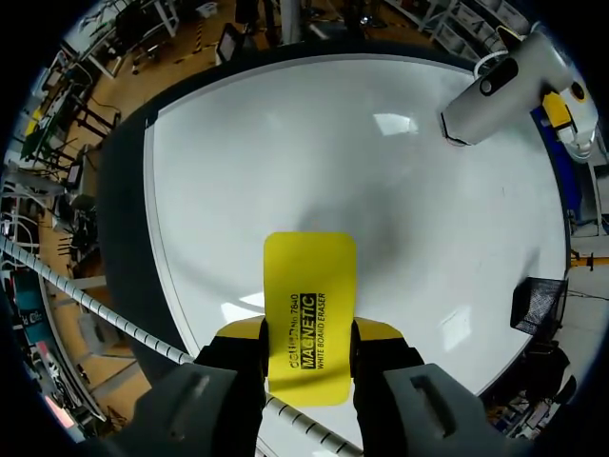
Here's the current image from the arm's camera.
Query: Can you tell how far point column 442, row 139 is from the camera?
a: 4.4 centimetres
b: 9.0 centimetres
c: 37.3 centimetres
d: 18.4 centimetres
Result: d: 18.4 centimetres
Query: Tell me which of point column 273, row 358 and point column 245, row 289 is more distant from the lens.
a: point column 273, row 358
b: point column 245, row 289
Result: b: point column 245, row 289
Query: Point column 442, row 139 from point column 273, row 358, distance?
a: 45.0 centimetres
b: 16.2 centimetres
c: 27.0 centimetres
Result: c: 27.0 centimetres
